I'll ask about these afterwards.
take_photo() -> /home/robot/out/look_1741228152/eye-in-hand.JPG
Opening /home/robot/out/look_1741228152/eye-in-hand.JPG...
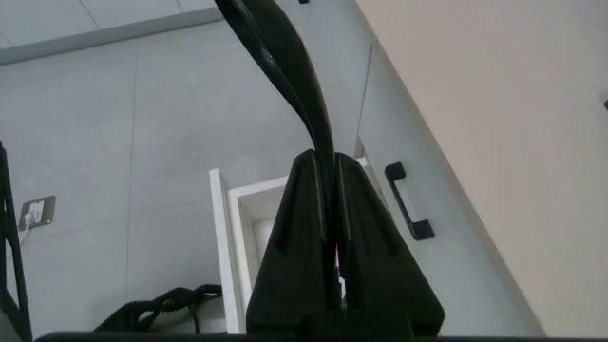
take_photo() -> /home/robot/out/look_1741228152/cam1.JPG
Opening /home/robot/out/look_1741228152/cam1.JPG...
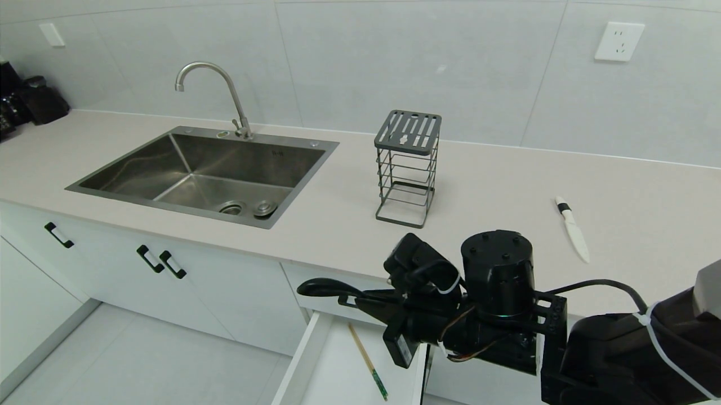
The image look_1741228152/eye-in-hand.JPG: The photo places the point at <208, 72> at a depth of 4.9 ft.
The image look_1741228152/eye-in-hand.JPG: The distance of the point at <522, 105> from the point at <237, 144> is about 3.6 ft.
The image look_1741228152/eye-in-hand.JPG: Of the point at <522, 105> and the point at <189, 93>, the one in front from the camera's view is the point at <522, 105>.
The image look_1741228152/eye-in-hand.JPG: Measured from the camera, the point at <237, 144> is 4.2 ft away.
